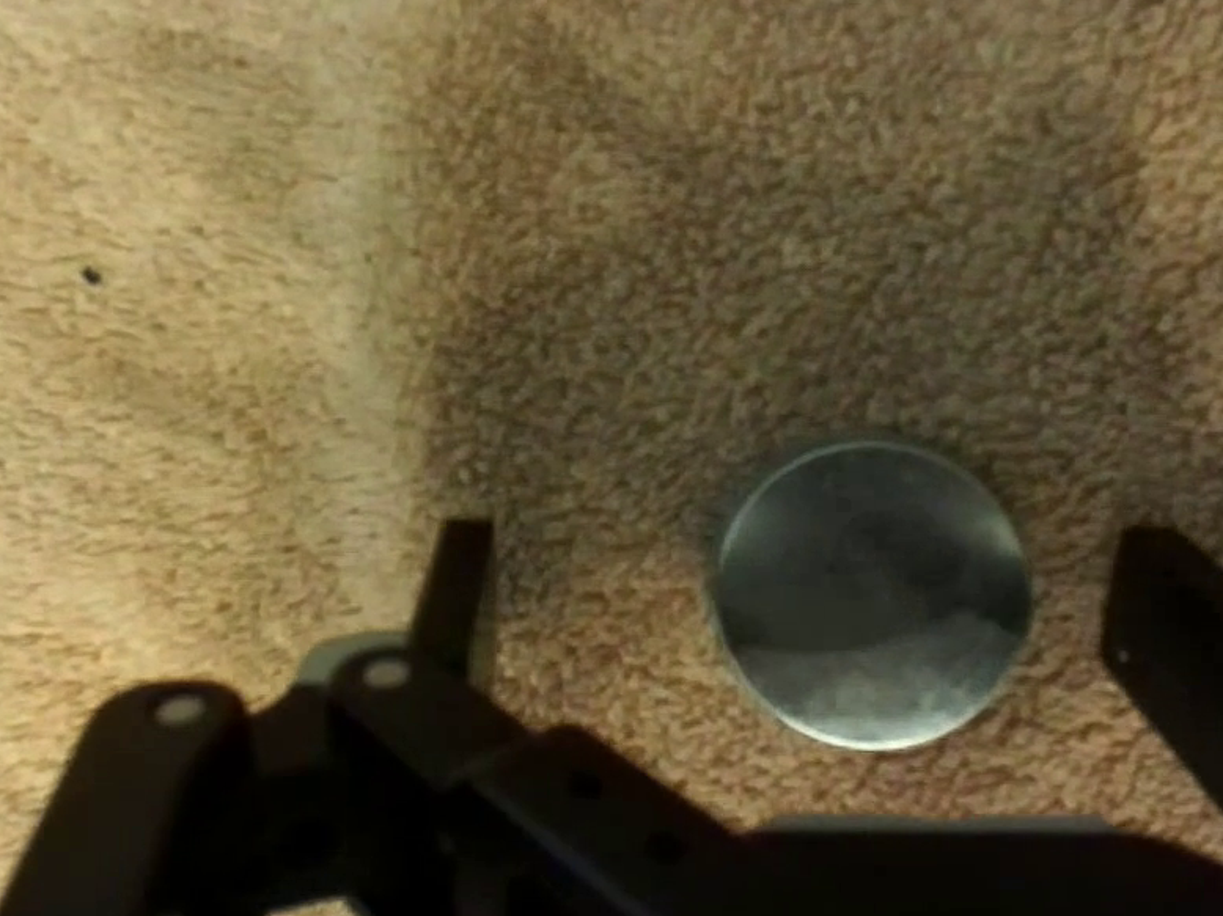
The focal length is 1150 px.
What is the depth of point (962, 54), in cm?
15.9
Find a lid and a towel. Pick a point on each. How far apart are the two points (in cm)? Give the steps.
Lid: pixel (873, 604), depth ≈ 15.5 cm
Towel: pixel (38, 123), depth ≈ 18.3 cm
Difference across the image ≈ 14.4 cm
Depth difference = 18.3 − 15.5 = 2.8 cm
Straight-line distance = √(difference across the image² + depth difference²) = √(14.4² + 2.8²) = 14.7 cm
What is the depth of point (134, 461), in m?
0.18
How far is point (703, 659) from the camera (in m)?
0.17
